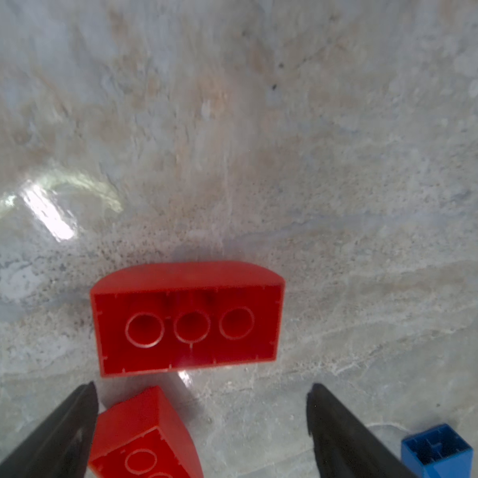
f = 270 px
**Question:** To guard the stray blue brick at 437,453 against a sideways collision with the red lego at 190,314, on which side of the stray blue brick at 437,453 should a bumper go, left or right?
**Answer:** Left.

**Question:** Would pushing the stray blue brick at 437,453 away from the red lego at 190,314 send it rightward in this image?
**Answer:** Yes.

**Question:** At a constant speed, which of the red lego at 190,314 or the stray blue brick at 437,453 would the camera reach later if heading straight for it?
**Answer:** The stray blue brick.

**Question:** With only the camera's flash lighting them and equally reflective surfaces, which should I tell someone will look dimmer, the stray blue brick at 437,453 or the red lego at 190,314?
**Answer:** The stray blue brick.

